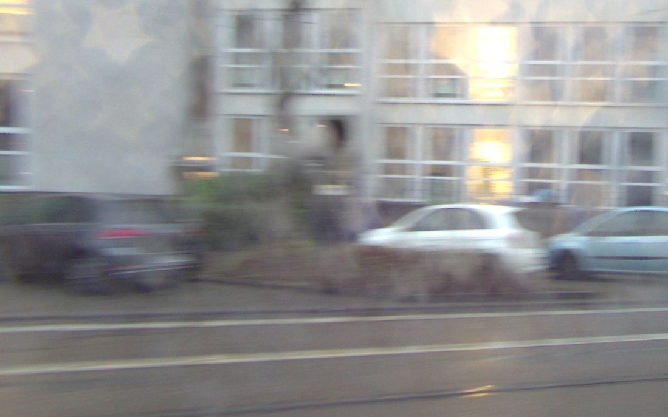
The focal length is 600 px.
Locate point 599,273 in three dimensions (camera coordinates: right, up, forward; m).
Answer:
(5.73, -1.35, 12.28)

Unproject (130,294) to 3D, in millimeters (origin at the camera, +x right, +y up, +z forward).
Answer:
(-2782, -1157, 8821)

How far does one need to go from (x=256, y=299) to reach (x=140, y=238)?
81.2 inches

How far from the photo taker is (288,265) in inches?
416

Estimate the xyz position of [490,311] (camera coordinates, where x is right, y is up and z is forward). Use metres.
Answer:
(2.51, -1.59, 9.37)

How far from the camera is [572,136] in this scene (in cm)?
2325

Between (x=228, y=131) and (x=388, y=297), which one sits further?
(x=228, y=131)

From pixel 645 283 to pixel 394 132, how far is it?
18106mm

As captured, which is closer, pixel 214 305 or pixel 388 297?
pixel 214 305

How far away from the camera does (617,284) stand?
10.2m

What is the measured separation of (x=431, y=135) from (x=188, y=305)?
20957 mm

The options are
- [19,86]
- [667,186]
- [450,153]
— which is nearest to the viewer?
[19,86]

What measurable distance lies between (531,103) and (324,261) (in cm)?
1448

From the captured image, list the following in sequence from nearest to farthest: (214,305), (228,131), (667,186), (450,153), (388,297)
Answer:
(214,305)
(388,297)
(667,186)
(228,131)
(450,153)

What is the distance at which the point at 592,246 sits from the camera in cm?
1185

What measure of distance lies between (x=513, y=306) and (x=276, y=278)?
382cm

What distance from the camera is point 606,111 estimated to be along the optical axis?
20765mm

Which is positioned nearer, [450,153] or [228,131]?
[228,131]

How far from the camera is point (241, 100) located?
74.2 feet

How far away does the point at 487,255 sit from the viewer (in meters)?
9.54

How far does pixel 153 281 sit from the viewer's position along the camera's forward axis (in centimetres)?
997

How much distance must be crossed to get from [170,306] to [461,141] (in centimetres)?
1621

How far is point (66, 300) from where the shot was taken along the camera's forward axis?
8.23 metres
